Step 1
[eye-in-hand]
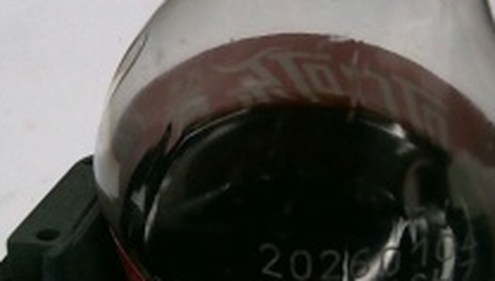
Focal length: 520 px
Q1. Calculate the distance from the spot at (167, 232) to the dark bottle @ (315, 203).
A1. 0.020m

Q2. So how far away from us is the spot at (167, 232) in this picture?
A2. 0.068m

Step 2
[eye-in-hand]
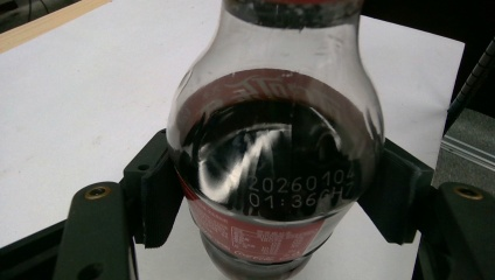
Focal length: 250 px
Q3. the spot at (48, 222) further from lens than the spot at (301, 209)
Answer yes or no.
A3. yes

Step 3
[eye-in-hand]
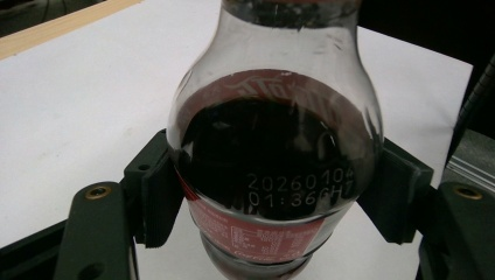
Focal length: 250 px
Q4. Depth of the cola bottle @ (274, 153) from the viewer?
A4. 0.064m

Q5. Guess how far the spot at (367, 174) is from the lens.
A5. 0.077m

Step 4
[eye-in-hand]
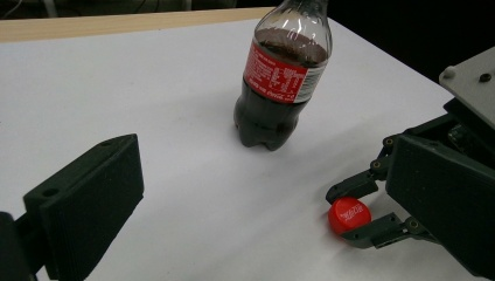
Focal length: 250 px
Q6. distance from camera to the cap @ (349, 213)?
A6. 0.196m

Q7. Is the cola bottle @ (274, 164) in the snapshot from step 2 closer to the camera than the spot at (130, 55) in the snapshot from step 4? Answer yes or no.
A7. yes

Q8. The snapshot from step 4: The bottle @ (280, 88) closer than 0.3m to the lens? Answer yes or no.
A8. yes

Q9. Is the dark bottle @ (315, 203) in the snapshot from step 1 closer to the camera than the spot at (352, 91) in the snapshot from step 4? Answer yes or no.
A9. yes

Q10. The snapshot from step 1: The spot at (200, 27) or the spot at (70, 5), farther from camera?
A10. the spot at (70, 5)

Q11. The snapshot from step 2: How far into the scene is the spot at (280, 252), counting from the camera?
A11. 0.081m

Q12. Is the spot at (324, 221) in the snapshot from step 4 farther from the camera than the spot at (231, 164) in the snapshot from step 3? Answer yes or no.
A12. yes

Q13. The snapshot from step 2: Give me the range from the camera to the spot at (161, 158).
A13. 0.084m

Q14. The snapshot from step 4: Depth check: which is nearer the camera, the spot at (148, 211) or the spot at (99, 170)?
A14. the spot at (99, 170)

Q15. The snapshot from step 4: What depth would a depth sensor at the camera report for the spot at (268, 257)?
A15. 0.184m

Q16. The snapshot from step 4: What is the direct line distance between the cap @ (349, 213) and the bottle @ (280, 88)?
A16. 0.111m

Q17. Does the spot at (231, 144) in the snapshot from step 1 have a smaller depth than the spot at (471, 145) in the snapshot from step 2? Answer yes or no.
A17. yes

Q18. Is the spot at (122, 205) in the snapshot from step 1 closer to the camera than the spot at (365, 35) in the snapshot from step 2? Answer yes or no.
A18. yes

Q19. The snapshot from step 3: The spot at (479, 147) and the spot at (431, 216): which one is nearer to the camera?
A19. the spot at (431, 216)

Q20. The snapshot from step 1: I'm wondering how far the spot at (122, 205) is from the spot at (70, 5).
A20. 0.353m

